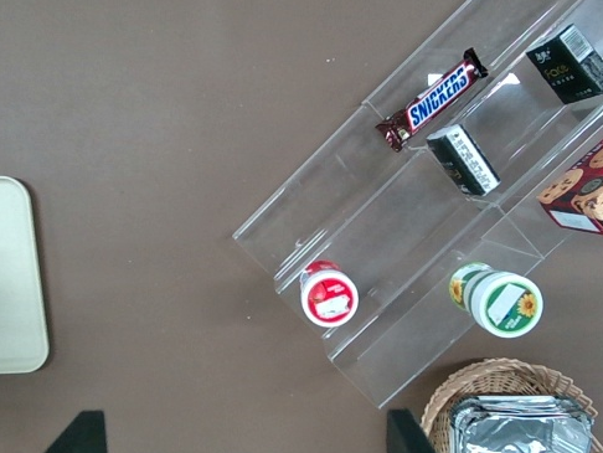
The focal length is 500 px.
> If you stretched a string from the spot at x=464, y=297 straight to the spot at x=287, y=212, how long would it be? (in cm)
Approximately 26 centimeters
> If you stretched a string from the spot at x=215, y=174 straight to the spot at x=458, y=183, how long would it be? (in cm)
Approximately 29 centimeters
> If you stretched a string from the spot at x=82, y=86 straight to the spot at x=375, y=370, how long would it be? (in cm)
Approximately 50 centimeters
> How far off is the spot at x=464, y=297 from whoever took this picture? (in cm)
Approximately 43 centimeters
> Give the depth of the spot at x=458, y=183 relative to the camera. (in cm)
Approximately 48 centimeters
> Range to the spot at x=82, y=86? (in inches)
Approximately 23 inches
